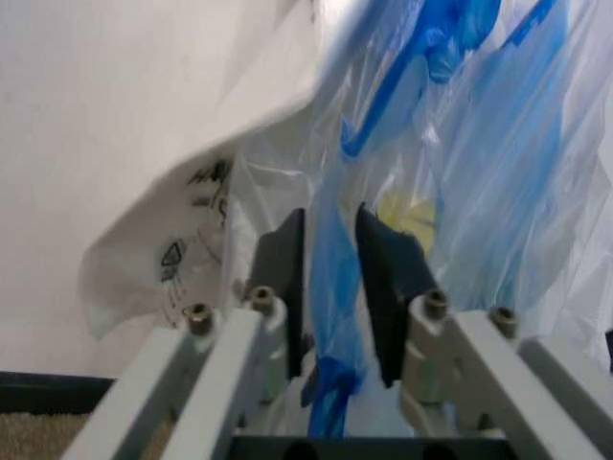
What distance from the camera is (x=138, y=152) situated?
0.728 feet

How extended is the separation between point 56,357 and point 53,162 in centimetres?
17.8

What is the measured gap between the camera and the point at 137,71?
0.195m

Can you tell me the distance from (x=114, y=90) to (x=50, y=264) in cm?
13.2

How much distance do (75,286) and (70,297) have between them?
0.043 ft

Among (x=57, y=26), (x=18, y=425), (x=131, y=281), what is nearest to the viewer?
(x=57, y=26)

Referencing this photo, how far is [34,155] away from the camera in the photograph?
20.3cm

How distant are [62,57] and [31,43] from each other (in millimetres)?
14

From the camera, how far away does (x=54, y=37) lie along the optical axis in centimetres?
17.4

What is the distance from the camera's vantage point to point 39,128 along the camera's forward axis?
0.195m

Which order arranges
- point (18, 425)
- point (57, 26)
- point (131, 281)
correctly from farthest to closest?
point (18, 425) > point (131, 281) > point (57, 26)

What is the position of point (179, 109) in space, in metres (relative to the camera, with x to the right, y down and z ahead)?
(-0.088, -0.064, 0.215)

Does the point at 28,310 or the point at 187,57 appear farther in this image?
the point at 28,310

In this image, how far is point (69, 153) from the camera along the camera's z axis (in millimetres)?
208

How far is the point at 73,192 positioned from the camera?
22.3cm

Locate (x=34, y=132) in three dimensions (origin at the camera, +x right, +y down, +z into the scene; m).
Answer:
(-0.174, -0.048, 0.196)

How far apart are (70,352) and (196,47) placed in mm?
266

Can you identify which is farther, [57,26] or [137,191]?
[137,191]

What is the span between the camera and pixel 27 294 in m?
0.257

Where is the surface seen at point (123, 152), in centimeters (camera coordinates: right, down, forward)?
(-13.0, -4.3, 21.9)

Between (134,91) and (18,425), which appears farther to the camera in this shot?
(18,425)

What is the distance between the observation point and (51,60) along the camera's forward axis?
0.179 metres

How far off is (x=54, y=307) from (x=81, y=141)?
0.445 ft
